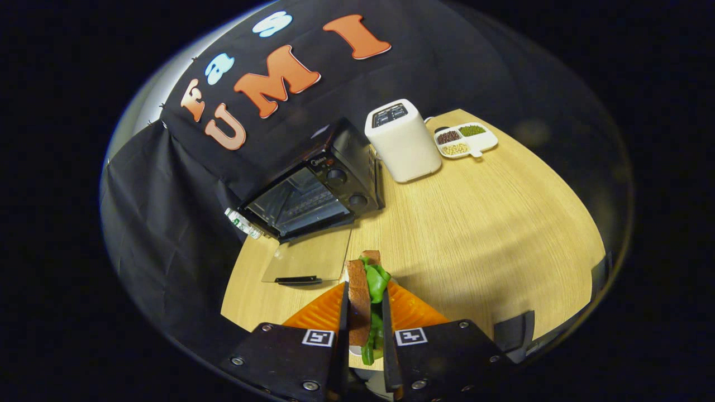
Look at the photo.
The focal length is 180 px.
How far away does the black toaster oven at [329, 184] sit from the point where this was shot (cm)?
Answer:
Estimated at 31.8cm.
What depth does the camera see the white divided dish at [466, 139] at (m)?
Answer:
About 0.379m.
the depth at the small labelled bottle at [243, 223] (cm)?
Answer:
Depth: 60.7cm.
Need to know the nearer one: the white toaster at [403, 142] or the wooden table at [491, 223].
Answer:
The wooden table.
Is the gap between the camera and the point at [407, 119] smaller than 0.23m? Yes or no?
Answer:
No
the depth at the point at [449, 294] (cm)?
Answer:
About 20.6cm.
